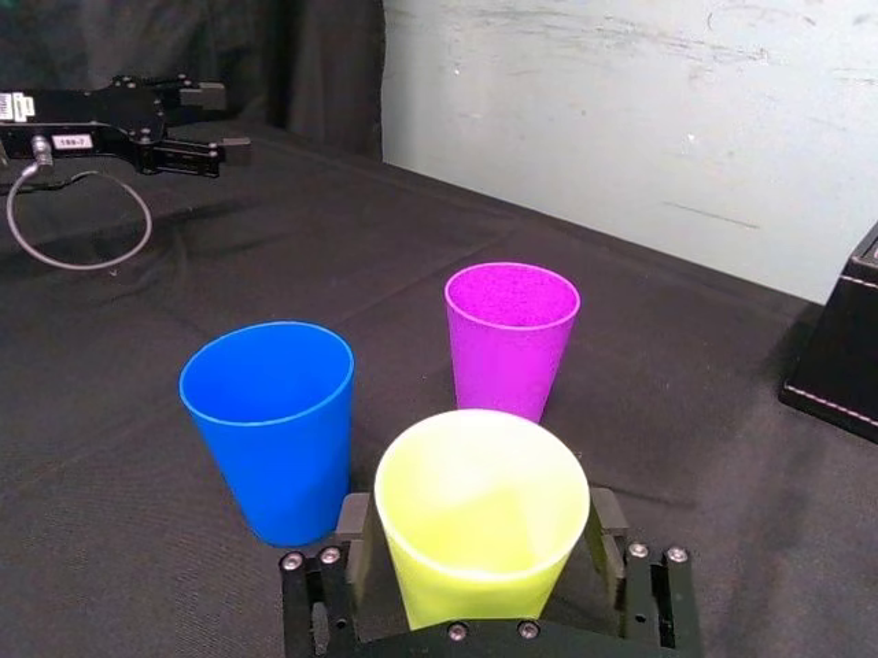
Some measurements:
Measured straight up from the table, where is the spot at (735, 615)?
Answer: 0.0 centimeters
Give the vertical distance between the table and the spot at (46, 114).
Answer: 12.5 centimeters
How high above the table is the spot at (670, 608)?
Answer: 9.2 centimeters
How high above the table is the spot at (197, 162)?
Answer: 9.2 centimeters
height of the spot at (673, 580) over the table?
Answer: 9.2 centimeters
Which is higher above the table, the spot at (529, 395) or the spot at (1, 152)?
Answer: the spot at (1, 152)
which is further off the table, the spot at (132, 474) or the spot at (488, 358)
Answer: the spot at (488, 358)
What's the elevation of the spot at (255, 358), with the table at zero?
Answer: 6.8 centimeters
